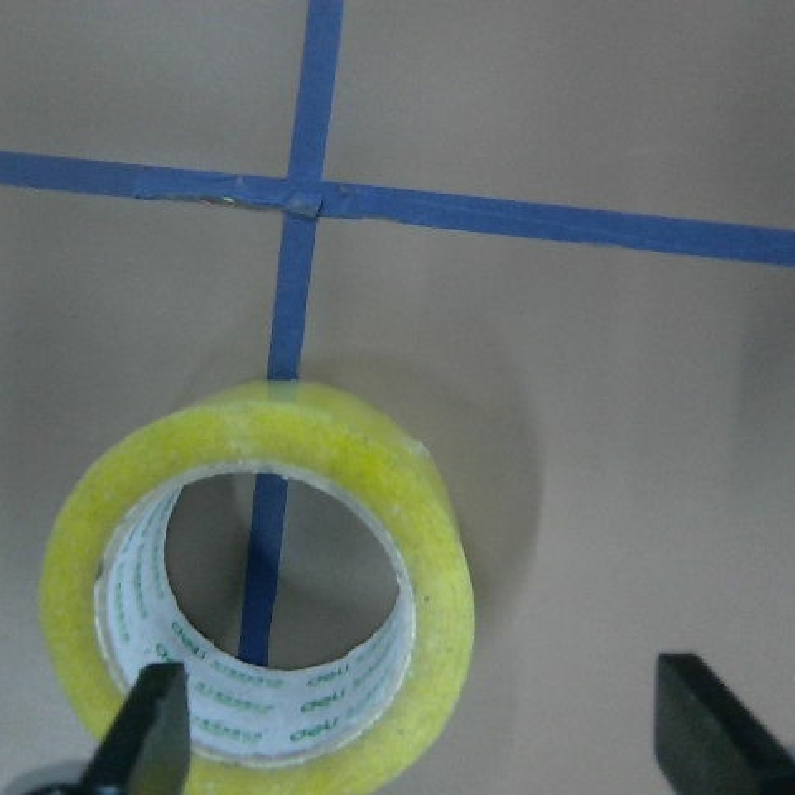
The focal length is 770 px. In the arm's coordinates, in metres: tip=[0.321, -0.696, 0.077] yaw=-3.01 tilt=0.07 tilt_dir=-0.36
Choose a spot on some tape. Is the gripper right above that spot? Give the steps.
Tape: at (332, 727)
Spot straight below the gripper: (416, 616)
Error right in the picture ≈ -0.024 m
Error up in the picture ≈ -0.035 m
Picture right, in the arm's axes = (cos(yaw), sin(yaw)) = (cos(-3.01), sin(-3.01)) = (-0.991, -0.131)
Picture up, in the arm's axes = (-sin(yaw), cos(yaw)) = (0.131, -0.991)
Move = error right × picture right + error up × picture up = -0.024 × (-0.991, -0.131) + (-0.035) × (0.131, -0.991) = (0.019, 0.038) m
New position = tip + move = (0.321, -0.696) + (0.019, 0.038) = (0.340, -0.658) m
Length of the move = √(0.019² + 0.038²) = 0.042 m
Lined up (within 0.02 m)? 0.042 ≥ 0.02, so no
